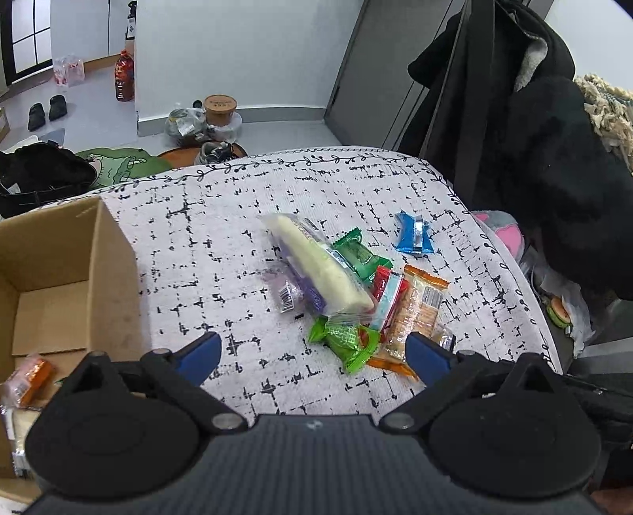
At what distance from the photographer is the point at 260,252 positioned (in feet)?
0.935

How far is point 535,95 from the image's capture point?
285 millimetres

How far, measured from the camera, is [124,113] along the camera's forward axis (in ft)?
3.586

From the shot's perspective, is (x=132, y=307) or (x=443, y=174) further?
(x=443, y=174)

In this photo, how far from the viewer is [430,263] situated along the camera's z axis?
1.083 ft

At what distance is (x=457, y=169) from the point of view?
14.37 inches

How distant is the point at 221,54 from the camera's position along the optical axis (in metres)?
0.934

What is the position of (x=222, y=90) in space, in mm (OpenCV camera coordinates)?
(-399, -761, 1077)

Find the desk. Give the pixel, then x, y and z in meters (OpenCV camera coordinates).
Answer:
[222,254], at (-0.089, -0.010, 0.276)

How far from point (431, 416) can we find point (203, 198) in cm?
30.4

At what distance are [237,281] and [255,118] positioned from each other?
122.5 centimetres

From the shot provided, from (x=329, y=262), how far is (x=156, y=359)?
0.169 meters

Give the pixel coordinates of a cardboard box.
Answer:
(59, 269)

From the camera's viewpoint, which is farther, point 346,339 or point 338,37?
point 338,37

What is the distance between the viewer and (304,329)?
0.829ft

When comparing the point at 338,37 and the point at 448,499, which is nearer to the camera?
the point at 448,499

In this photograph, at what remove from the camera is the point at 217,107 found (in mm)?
992

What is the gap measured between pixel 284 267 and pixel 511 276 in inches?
10.24

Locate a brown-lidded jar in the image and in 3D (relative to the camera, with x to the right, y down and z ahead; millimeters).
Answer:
(220, 109), at (-364, -601, 988)

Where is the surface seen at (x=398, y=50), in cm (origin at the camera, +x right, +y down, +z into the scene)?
(32.4, -82.3, 87.7)
